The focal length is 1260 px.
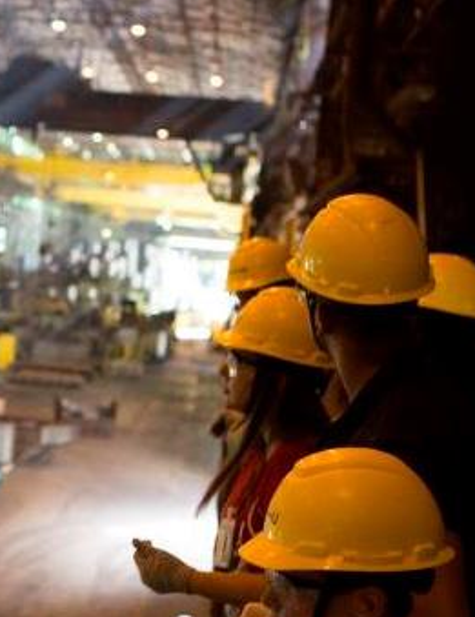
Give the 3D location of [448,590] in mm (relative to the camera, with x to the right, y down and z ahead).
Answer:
(407, 545, 2434)

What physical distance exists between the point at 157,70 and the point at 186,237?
20.2 meters

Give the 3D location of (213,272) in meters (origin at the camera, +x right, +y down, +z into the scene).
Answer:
(-1.21, -1.85, 64.22)

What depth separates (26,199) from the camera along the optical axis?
41.6 meters

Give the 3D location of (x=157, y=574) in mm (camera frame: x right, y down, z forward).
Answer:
(-209, 695, 3263)

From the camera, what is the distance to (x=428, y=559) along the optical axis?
84.2 inches

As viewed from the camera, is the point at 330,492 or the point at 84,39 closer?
the point at 330,492

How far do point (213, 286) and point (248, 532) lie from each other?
58.7m

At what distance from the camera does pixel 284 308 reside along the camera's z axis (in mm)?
3907

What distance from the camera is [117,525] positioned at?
11.9 metres

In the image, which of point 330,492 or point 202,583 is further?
point 202,583

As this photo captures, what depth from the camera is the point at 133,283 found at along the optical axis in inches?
1930

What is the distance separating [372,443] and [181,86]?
40.0 m

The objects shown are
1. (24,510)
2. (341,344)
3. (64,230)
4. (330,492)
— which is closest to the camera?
(330,492)

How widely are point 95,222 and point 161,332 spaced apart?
23.7m

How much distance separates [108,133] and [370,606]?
22.7 m

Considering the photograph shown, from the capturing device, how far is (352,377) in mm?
2888

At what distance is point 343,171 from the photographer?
32.2 feet

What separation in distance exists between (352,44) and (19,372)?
47.4 ft

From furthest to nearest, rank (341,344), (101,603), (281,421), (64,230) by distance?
(64,230) > (101,603) > (281,421) > (341,344)

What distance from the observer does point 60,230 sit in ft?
164

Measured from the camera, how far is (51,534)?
11.3 m

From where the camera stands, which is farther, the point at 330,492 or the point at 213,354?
the point at 213,354
